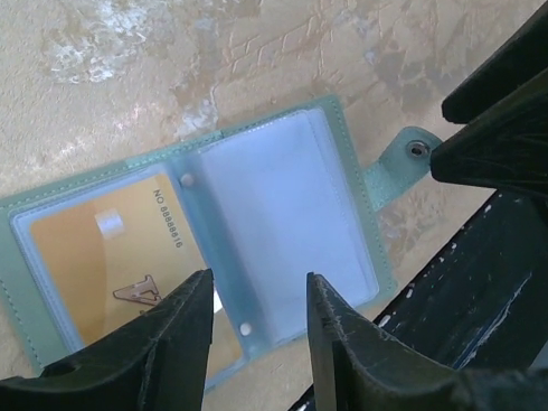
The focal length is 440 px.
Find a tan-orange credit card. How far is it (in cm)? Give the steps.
Location: (116, 251)
Edge pixels: (55, 285), (187, 221)
Apparent size = √((187 − 55)² + (285 − 221)²) = 147 px
True size ≈ 5.3 cm
Depth = focal length × true size ÷ apparent size = 440 × 5.3 ÷ 147 = 15.9 cm
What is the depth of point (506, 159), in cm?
15.5
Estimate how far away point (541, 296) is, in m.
0.310
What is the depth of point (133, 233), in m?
0.168
